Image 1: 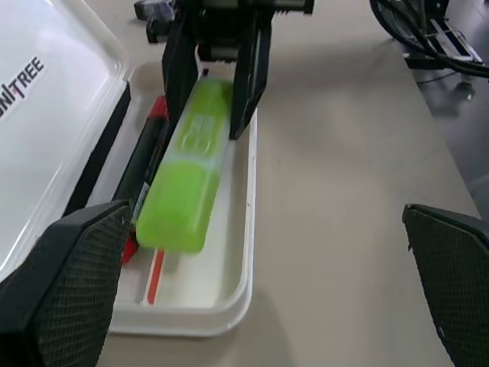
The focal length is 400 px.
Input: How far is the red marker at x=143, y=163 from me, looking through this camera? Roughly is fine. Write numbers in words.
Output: Two hundred millimetres
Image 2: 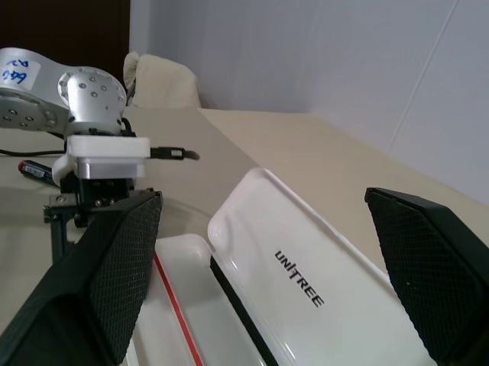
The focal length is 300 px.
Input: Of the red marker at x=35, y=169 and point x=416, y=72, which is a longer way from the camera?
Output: Point x=416, y=72
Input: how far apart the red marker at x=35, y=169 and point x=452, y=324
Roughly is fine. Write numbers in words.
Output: Four hundred seven millimetres
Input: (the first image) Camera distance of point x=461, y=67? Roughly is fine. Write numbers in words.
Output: Three hundred four millimetres
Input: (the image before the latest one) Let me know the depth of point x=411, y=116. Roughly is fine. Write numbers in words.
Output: Two hundred sixty millimetres
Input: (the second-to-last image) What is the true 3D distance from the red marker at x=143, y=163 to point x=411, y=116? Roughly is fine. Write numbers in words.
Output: One hundred seventy-four millimetres
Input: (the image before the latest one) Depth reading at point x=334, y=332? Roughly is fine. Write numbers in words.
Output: One hundred fifty-two millimetres
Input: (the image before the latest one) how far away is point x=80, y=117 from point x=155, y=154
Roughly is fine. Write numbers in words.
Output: Fifty-three millimetres
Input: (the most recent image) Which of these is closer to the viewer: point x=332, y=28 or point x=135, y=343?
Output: Point x=135, y=343
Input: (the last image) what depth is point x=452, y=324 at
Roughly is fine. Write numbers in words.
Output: Sixty-three millimetres
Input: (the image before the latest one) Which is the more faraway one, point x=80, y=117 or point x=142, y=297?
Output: Point x=80, y=117
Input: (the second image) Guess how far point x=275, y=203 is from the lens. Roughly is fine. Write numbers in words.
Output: Two hundred fifty-four millimetres
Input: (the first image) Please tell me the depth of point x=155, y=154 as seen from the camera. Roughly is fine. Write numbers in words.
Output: Two hundred six millimetres
